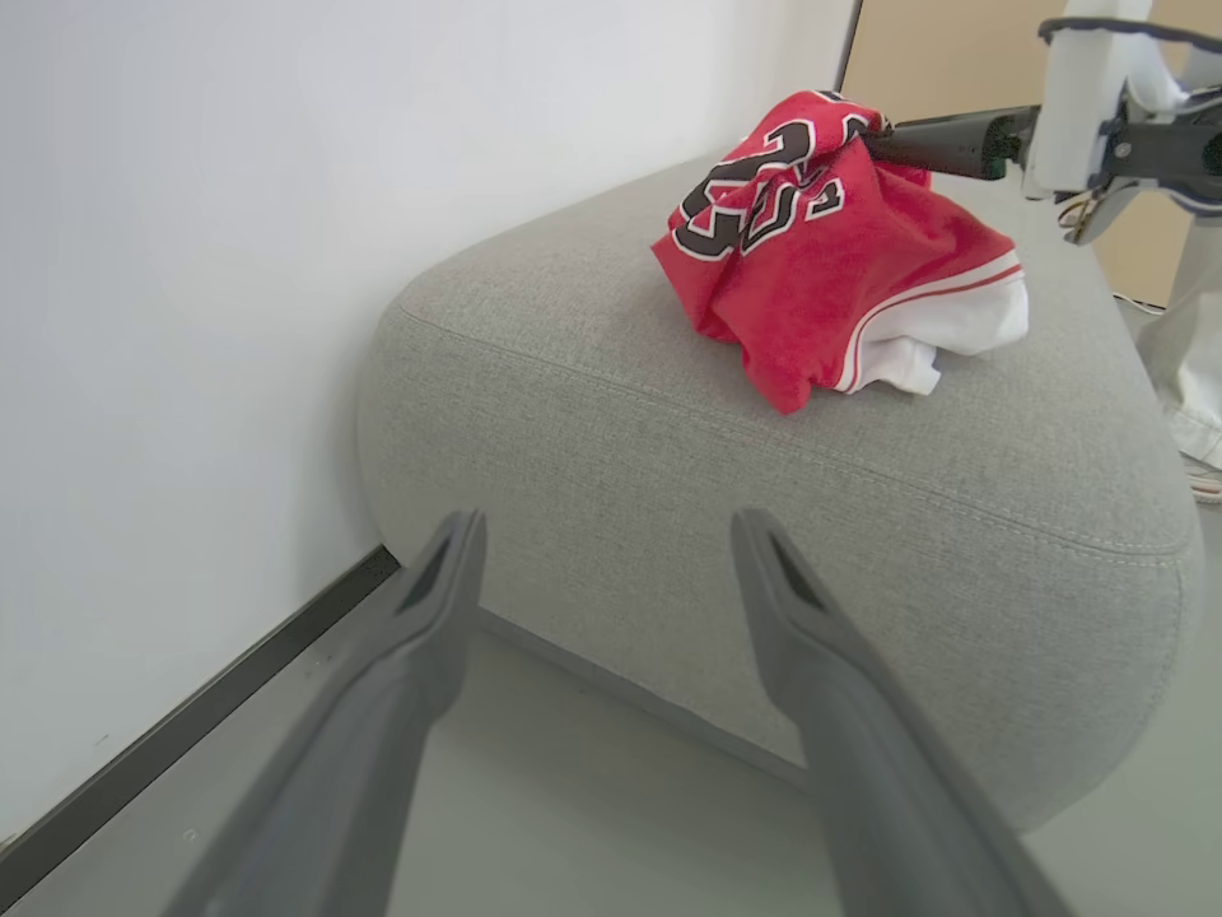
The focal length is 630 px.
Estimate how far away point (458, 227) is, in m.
0.567
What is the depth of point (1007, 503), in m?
0.308
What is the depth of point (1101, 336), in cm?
42.8
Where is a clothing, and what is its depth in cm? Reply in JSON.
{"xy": [834, 269], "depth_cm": 29.6}
